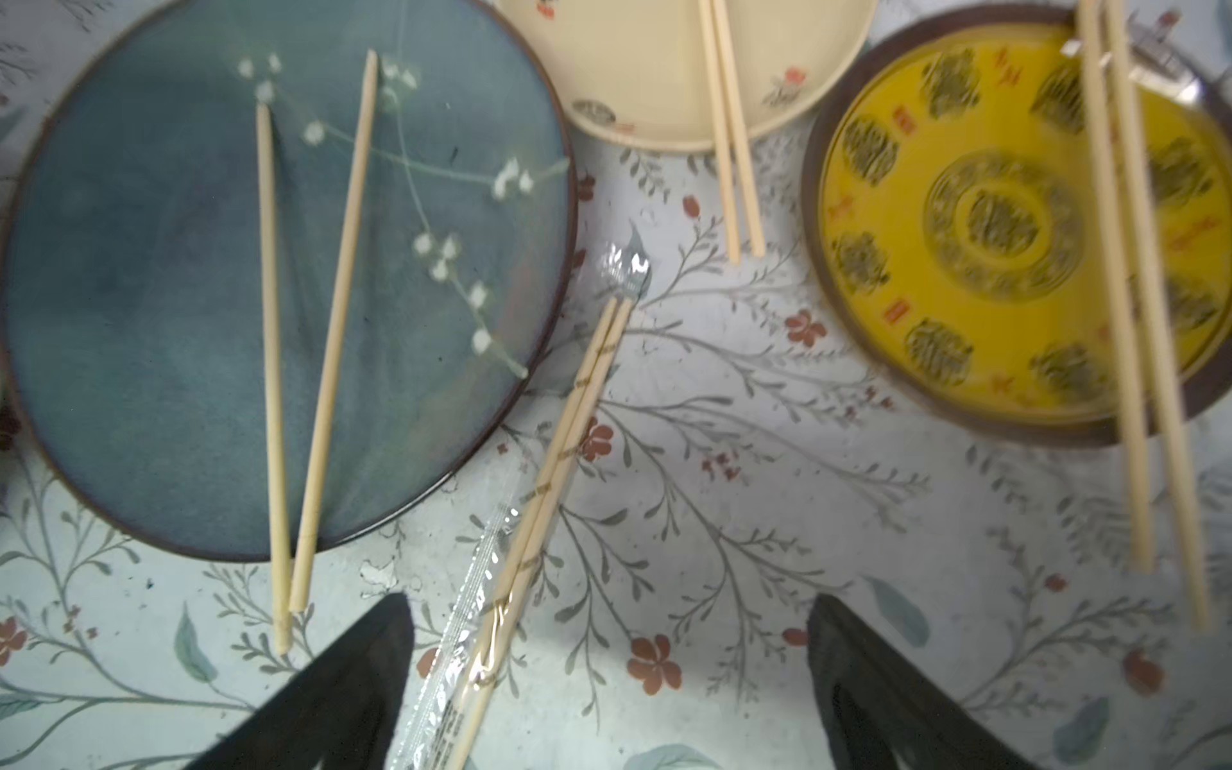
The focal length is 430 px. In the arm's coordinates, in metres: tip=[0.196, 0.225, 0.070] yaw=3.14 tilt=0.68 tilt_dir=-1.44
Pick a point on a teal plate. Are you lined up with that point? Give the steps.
Teal plate: at (130, 290)
Going straight down, the gripper lands at: (631, 568)
Gap right in the image ≈ -0.194 m
Gap up in the image ≈ 0.095 m
Image right, in the arm's axes = (cos(yaw), sin(yaw)) = (cos(3.14), sin(3.14)) = (-1.000, 0.002)
Image up, in the arm's axes = (-sin(yaw), cos(yaw)) = (-0.002, -1.000)
Move = gap right × image right + gap up × image up = -0.194 × (-1.000, 0.002) + 0.095 × (-0.002, -1.000) = (0.194, -0.095) m
Goal = tip + move = (0.196, 0.225) + (0.194, -0.095) = (0.390, 0.130) m
Length of the move = √(0.194² + (-0.095)²) = 0.216 m
Lined up (within 0.02 m)? 0.216 ≥ 0.02, so no
